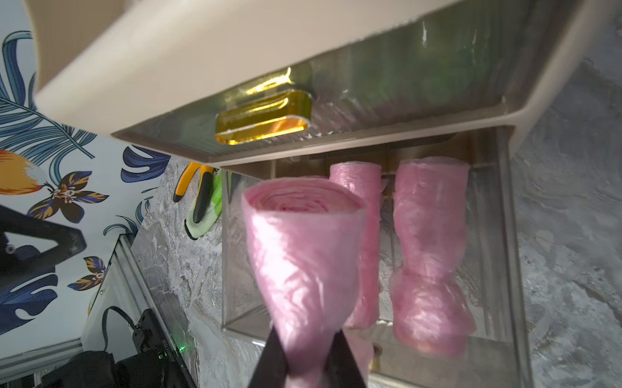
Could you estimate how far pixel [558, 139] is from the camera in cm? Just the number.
20.9
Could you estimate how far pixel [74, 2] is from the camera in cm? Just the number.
12.6
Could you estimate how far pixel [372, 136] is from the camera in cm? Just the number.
12.2
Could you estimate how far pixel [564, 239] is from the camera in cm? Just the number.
19.9
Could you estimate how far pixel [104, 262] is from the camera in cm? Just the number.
56.8
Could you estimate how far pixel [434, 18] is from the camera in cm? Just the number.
6.0
